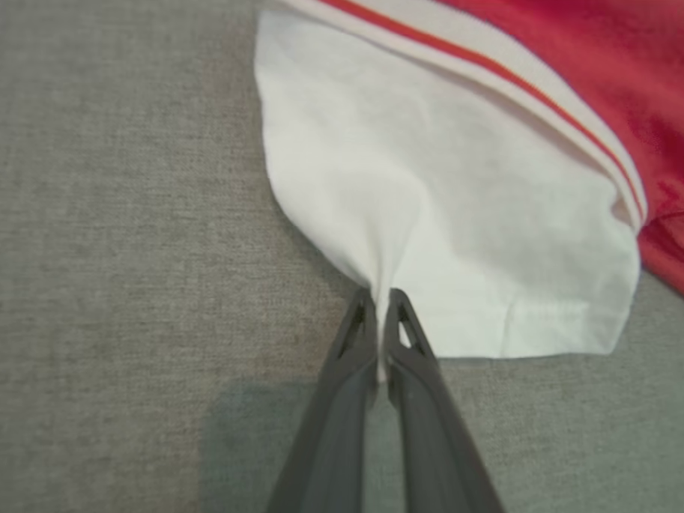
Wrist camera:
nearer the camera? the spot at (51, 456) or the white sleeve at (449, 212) The spot at (51, 456) is the nearer one.
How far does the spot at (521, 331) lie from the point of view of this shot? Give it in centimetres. I'd estimate 12.1 centimetres.
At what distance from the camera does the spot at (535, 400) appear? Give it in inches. I'd estimate 4.7 inches.
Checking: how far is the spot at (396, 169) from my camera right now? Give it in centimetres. I'd say 12.4 centimetres.
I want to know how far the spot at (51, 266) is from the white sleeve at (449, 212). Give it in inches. 4.6 inches
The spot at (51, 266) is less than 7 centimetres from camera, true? No
